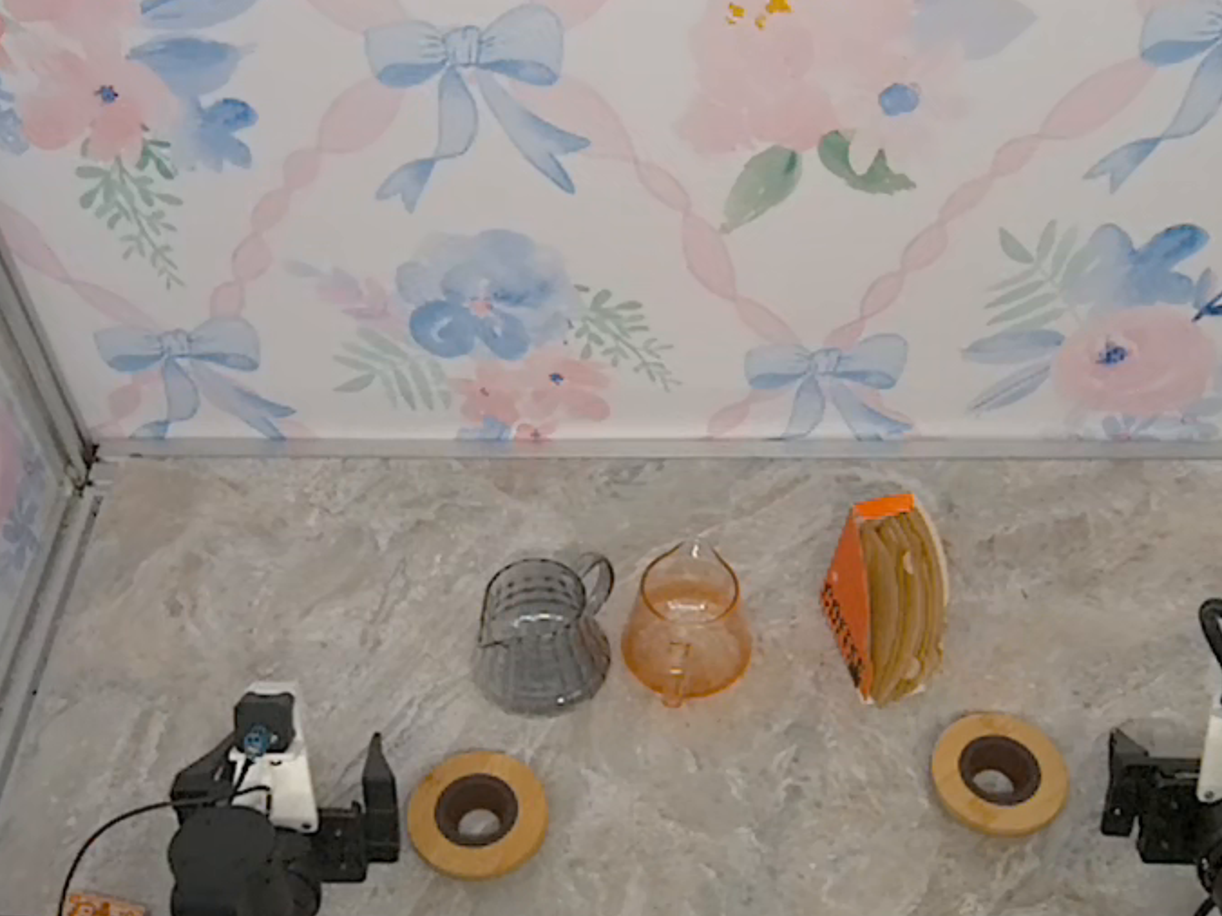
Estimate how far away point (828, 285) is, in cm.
116.6
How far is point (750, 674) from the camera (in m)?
1.086
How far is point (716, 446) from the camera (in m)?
1.288
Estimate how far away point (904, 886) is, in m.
0.974
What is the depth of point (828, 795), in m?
1.020
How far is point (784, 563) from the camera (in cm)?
116.8
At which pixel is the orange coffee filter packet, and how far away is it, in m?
(886, 582), 1.050 m
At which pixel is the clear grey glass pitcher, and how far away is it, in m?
(540, 647), 1.005 m
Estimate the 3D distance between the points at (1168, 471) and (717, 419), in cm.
41.6
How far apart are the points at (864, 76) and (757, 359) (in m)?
0.275
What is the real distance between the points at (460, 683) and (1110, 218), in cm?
65.4
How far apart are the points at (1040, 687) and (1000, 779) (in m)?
0.103
